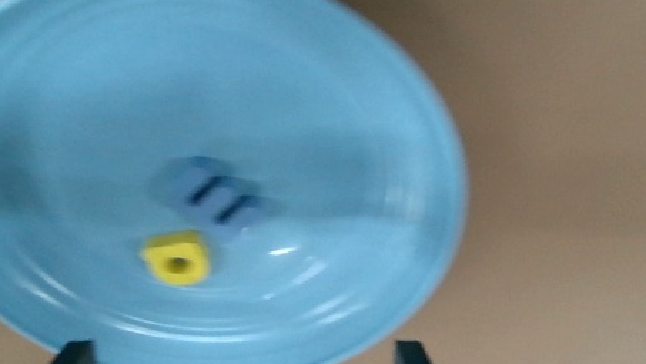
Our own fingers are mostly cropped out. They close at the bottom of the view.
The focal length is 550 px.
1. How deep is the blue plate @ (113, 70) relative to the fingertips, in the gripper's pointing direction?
3.4 centimeters
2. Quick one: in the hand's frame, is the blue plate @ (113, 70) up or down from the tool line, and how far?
8.6 centimeters up
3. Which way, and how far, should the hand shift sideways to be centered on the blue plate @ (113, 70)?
4.8 centimeters left
